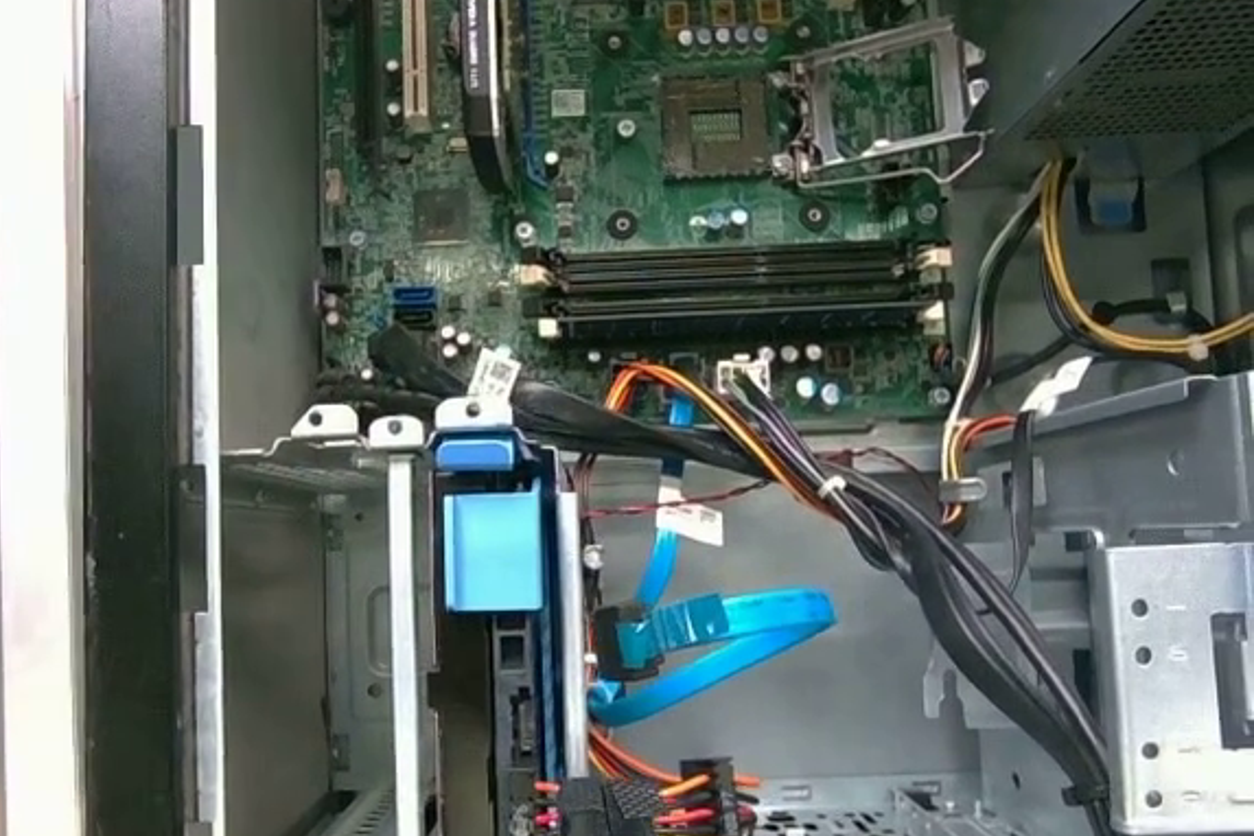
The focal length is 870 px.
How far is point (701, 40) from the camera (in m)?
0.336
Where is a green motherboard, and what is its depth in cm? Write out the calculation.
Location: (648, 114)
Edges: (322, 187), (937, 187)
Size in pixels = 937 - 322 = 615 px
Actual size ≈ 24.0 cm
Distance = focal length · actual size / size in pixels = 870 · 24.0 / 615 = 34.0 cm
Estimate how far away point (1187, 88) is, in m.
0.274
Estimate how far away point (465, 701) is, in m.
0.198
